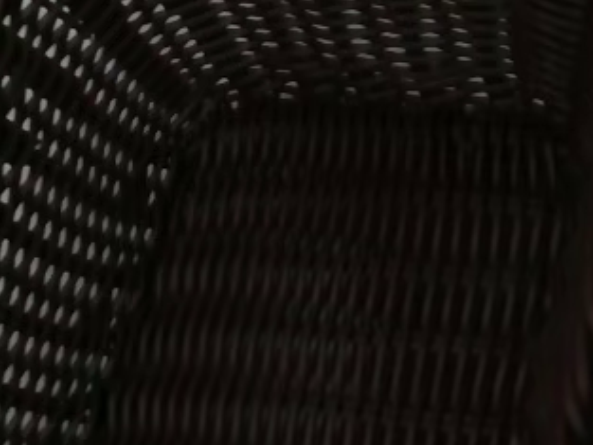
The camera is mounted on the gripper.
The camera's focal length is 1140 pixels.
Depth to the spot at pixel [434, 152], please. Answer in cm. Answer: 39.0 cm
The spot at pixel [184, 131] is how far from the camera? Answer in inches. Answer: 16.8 in
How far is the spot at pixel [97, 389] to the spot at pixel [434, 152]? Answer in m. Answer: 0.140 m
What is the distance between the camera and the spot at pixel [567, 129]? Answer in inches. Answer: 14.6 in
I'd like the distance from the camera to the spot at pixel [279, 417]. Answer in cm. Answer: 37.2 cm
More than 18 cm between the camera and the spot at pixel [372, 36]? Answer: yes
